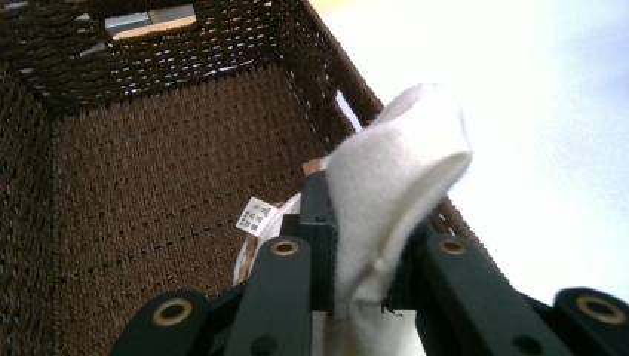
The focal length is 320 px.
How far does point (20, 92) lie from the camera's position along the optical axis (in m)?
0.283

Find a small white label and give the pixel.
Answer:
(255, 218)

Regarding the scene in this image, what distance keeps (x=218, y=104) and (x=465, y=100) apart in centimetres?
28.5

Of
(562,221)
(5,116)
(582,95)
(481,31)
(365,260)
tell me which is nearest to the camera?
(365,260)

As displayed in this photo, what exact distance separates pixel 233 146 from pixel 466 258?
28.3cm

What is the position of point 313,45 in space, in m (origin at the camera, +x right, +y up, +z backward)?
(-0.001, 0.112, -0.271)

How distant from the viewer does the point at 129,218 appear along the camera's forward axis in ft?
0.918

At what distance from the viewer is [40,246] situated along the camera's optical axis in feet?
0.811

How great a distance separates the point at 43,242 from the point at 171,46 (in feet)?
0.688

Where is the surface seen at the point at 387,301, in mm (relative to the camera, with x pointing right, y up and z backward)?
(19, -33, -85)

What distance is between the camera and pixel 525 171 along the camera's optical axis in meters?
0.332

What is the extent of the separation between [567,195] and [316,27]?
29.3 centimetres

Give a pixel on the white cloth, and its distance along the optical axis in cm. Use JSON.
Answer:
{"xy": [386, 200], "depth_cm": 7.7}

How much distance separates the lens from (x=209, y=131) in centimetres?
33.1

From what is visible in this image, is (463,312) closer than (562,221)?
Yes

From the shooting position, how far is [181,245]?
27.1cm

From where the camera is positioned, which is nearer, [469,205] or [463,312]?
[463,312]

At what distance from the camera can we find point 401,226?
0.256 ft

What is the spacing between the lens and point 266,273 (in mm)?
65
